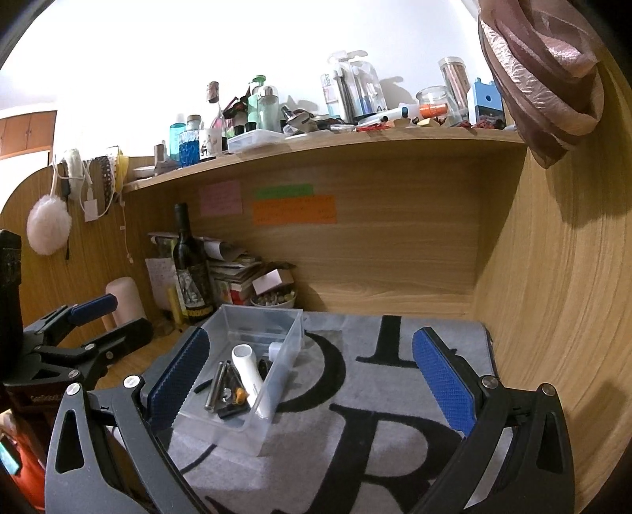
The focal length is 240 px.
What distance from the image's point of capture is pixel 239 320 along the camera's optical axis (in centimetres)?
45.6

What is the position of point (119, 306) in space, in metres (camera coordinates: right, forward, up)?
(-0.417, 0.409, -0.097)

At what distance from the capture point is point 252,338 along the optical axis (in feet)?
1.505

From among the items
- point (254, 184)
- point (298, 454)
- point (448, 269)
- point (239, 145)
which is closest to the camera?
point (298, 454)

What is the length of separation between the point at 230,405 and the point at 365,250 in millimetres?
405

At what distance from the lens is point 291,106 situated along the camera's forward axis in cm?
49.7

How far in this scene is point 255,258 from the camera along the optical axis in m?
0.602

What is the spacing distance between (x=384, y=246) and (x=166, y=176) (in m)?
0.467

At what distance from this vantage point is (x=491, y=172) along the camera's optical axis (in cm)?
32.5

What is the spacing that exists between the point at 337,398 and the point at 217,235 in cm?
52.5

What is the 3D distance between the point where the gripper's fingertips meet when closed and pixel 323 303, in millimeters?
476

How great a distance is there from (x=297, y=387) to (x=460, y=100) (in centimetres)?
55.6

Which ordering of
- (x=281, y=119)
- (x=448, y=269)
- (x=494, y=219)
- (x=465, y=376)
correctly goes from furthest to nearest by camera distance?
(x=448, y=269)
(x=281, y=119)
(x=494, y=219)
(x=465, y=376)

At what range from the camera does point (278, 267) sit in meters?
0.557

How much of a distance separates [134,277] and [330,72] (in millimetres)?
656

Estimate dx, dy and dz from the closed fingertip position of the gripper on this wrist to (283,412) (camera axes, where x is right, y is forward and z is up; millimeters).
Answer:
(-38, 161, -172)

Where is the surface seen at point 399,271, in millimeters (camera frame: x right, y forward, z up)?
(198, 515, -22)

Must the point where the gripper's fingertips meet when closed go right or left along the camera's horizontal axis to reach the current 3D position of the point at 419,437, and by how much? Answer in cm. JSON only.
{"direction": "right", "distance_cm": 13.3}

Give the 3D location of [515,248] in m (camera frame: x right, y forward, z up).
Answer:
(0.301, 0.263, 0.020)

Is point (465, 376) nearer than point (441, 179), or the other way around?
point (465, 376)

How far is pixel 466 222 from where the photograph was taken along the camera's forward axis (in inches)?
16.96

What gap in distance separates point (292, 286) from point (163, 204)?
1.427ft

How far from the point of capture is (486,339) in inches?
12.92

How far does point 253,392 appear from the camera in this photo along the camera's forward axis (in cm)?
30.0

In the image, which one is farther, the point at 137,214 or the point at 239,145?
the point at 137,214

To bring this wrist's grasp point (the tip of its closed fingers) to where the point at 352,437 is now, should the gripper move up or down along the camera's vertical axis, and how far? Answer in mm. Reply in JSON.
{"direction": "down", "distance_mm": 179}

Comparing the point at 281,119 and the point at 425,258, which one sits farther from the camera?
the point at 425,258
